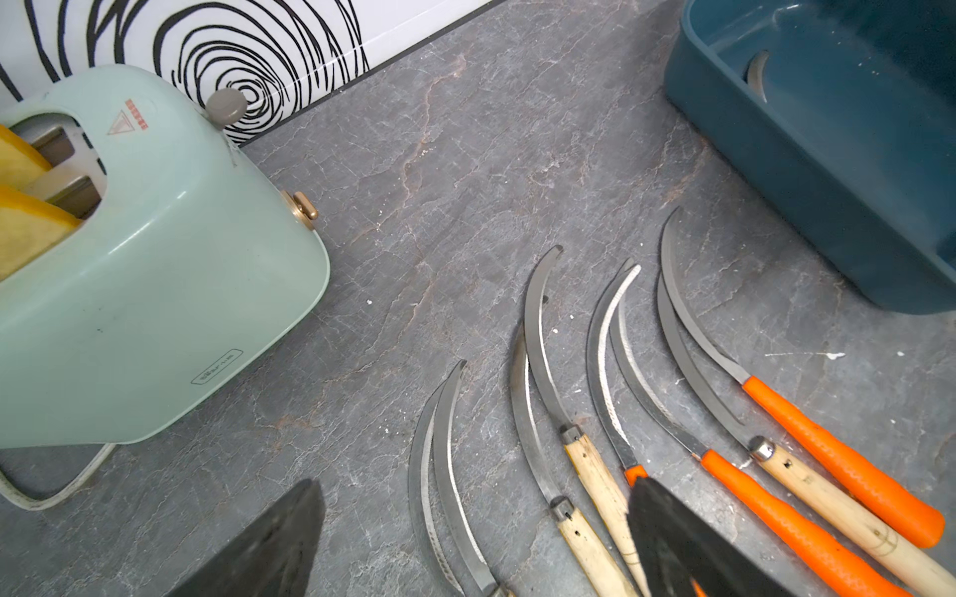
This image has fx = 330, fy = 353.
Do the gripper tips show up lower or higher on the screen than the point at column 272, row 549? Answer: The gripper tips are higher in the image.
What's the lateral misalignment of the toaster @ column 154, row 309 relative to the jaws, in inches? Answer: Best guess: 7.3 inches to the left.
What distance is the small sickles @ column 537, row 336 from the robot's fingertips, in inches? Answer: About 8.4 inches from the small sickles @ column 537, row 336.
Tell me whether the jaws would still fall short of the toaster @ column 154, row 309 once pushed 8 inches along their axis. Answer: no
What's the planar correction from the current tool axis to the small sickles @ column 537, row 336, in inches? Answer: Go 2.2 inches to the right and 2.9 inches down.
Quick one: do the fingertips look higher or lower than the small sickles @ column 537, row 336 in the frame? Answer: The fingertips are lower in the frame.
